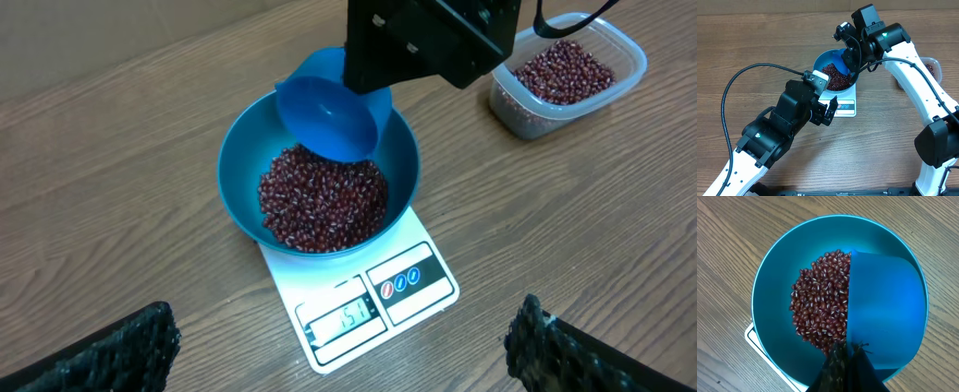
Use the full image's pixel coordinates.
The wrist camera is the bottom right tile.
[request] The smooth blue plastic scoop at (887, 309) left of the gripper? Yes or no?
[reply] No
